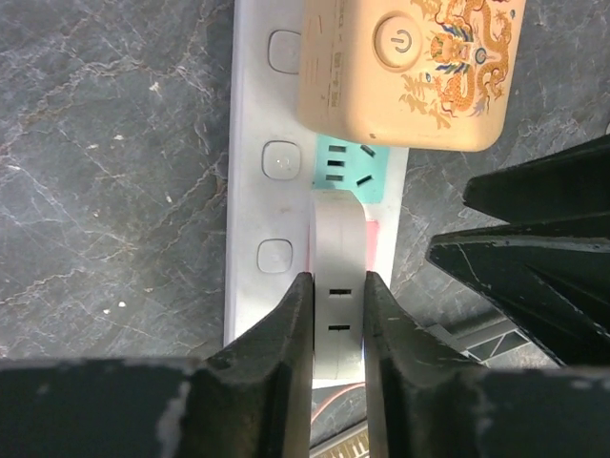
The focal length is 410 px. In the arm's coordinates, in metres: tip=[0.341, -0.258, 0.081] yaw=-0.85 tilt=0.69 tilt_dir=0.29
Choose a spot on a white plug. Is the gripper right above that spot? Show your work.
White plug: pixel (338, 229)
Where the gripper would land: (339, 281)
Gap right in the image ≈ -0.004 m
Gap up in the image ≈ 0.023 m
Image right, in the arm's axes = (cos(yaw), sin(yaw)) = (cos(-0.85), sin(-0.85)) = (0.660, -0.751)
Image up, in the arm's axes = (-sin(yaw), cos(yaw)) = (0.751, 0.660)
Move = gap right · image right + gap up · image up = -0.004 · (0.660, -0.751) + 0.023 · (0.751, 0.660) = (0.015, 0.018) m
Goal = tip + move = (0.341, -0.258) + (0.015, 0.018) = (0.356, -0.240) m
Length of the move = √(0.015² + 0.018²) = 0.023 m
Lined up (within 0.02 m)? 0.023 ≥ 0.02, so no
